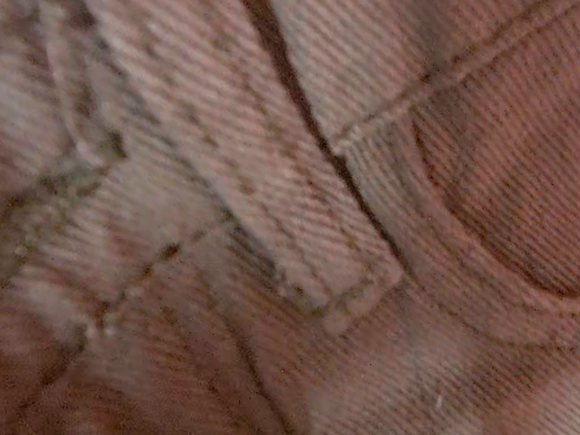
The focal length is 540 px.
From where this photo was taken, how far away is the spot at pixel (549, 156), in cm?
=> I'd estimate 8.3 cm.
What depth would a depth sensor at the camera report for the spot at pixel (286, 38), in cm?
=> Looks like 7.4 cm.
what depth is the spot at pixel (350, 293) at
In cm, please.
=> 8.5 cm, roughly.
